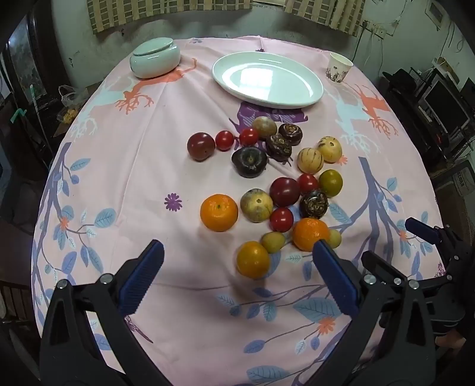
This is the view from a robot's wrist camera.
To grasp the smooth yellow-orange round fruit near [253, 262], what opening width is needed? Tell me briefly.
Around 1.4 inches, I'd say.
